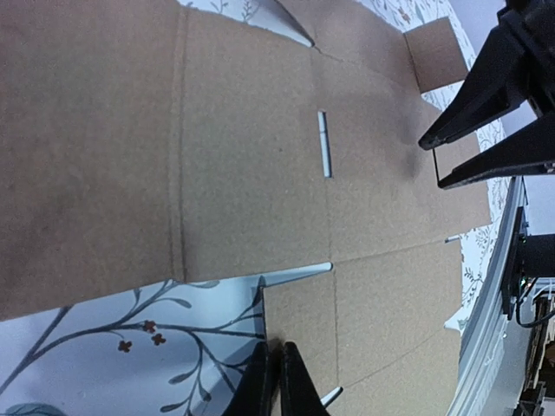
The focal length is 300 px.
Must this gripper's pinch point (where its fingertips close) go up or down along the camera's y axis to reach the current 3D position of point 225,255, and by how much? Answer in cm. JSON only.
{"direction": "up", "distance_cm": 3.6}

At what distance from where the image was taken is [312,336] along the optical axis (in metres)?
0.107

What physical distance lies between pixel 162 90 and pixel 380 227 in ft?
0.370

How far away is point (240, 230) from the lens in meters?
0.096

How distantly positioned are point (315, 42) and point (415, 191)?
4.01 inches

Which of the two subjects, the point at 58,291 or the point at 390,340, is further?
the point at 390,340

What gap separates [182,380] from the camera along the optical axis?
0.079 meters

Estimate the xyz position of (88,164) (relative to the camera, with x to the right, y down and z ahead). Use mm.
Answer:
(-52, -11, 71)

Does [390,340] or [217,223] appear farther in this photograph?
[390,340]

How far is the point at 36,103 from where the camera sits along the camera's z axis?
62mm

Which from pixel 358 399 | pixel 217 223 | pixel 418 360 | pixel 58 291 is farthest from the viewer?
pixel 418 360

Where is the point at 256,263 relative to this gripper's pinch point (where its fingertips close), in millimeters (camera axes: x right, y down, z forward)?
(-7, -32, 6)

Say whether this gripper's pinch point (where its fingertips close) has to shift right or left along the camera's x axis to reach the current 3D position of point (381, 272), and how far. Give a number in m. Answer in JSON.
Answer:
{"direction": "right", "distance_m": 0.052}

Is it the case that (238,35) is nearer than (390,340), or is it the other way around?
(238,35)

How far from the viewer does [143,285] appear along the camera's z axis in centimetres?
7.7

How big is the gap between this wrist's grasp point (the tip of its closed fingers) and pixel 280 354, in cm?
0.6

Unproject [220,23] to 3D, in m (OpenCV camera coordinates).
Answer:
(-0.021, -0.071, 0.101)

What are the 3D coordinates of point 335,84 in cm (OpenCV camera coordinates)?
(2.9, -5.8, 13.4)

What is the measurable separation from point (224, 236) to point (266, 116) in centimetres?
4.7

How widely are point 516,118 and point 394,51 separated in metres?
0.393

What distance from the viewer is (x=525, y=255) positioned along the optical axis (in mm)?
300

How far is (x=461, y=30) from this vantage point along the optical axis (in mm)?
341

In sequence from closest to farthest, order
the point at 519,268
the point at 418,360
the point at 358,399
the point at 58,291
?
the point at 58,291, the point at 358,399, the point at 418,360, the point at 519,268

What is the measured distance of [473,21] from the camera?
1.154 feet

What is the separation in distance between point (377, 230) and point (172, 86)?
110mm

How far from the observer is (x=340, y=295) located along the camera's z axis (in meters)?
0.118

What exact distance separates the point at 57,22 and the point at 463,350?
13.05 inches
